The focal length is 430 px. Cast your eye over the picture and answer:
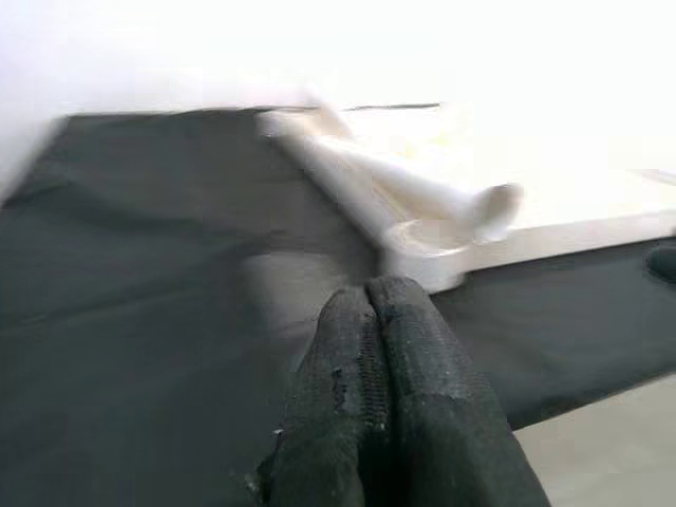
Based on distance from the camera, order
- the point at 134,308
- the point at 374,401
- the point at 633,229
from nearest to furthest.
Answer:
the point at 374,401, the point at 134,308, the point at 633,229

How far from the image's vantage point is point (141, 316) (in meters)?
0.272

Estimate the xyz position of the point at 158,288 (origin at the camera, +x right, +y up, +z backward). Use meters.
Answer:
(-0.129, -0.022, -0.297)

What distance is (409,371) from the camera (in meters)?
0.064

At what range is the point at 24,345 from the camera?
0.245 meters

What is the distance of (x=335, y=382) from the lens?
0.065m

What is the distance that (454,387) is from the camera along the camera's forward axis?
0.062 meters

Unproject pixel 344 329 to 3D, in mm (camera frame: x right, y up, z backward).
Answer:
(0, -12, -74)

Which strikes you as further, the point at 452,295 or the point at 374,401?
the point at 452,295

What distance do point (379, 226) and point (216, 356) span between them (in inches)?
6.72

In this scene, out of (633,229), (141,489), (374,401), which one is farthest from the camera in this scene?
(633,229)

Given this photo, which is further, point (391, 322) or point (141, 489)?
point (141, 489)

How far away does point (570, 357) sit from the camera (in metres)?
0.268

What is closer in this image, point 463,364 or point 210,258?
point 463,364

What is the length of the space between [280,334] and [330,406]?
0.676 ft

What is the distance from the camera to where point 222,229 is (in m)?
0.372

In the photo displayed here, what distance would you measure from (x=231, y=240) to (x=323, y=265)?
0.085 meters

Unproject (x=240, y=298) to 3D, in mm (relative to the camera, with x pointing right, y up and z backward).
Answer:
(-71, -28, -290)

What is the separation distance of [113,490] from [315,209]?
0.283m

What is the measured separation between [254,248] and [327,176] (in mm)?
153

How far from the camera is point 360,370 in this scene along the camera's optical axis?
0.215 ft

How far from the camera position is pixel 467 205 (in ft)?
0.969
